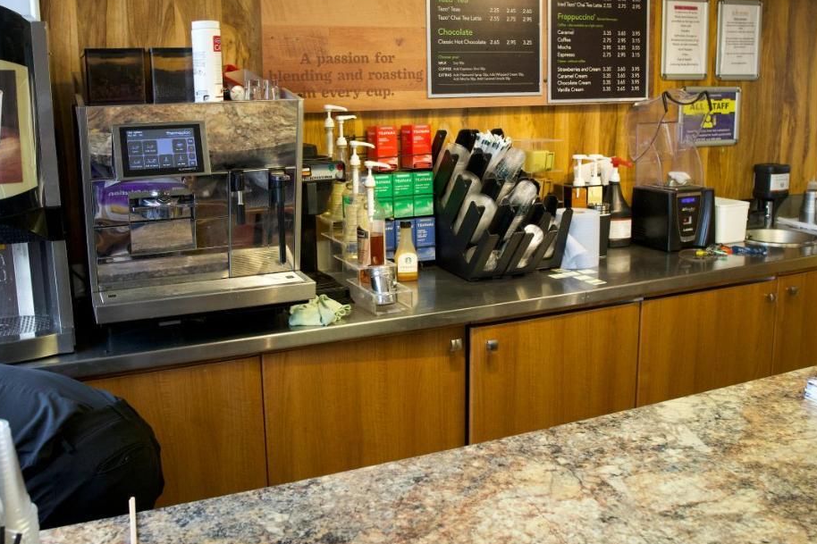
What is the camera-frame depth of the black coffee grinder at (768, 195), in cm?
355.9
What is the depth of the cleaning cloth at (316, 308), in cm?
219.1
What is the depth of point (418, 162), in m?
2.742
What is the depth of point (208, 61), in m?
2.096
